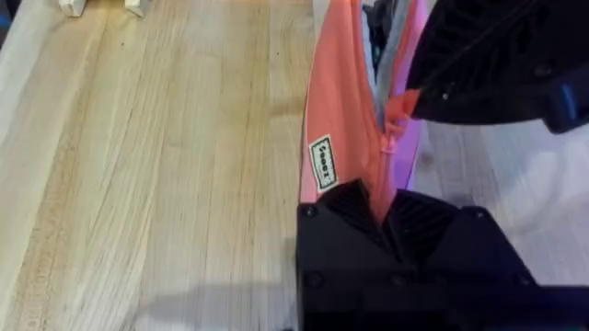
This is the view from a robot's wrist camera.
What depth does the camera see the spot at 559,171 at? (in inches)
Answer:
Roughly 10.7 in.
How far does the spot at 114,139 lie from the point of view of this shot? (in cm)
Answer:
Roughly 29.1 cm.
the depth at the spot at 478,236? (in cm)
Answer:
Roughly 14.4 cm.
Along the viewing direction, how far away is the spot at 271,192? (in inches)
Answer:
Roughly 10.5 in.
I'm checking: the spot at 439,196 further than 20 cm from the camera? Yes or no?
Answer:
Yes.
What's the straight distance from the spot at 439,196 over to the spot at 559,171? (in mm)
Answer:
Roughly 102 mm.
